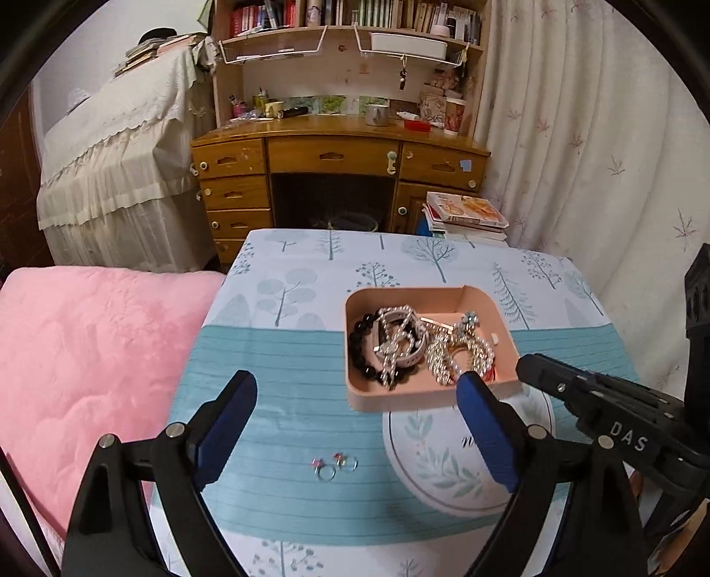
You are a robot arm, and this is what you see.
Is the gap between the camera and the pearl watch at pixel (395, 342) smaller than 69 cm?
A. Yes
B. No
A
Is the distance from the camera to the wooden desk at pixel (337, 156) smaller than the distance from the camera to the pink tray at pixel (498, 323)?
A. No
B. Yes
A
If I drew a straight line from the round white mat at pixel (444, 462) to the tree-print cloth at pixel (311, 275), how long would it be?
A. 28.9 cm
B. 10.6 cm
C. 17.5 cm
D. 6.4 cm
A
The tree-print cloth at pixel (311, 275): less than 62 cm from camera?
A. No
B. Yes
B
Tell me the distance from the viewpoint to the round white mat at pixel (444, 462).
A. 5.3 cm
B. 42.8 cm
C. 10.6 cm
D. 21.3 cm
D
How long would a straight line from the wooden desk at pixel (337, 156) to the pearl watch at pixel (395, 342) be?
A. 84.7 cm
B. 43.0 cm
A
Quick one: the surface at (405, 177) nearer the lens than the surface at (438, 294)?
A. No
B. Yes
A
Distance from the pink tray at pixel (498, 323) to the surface at (405, 177)?
A. 82.6 cm
B. 152.4 cm
A
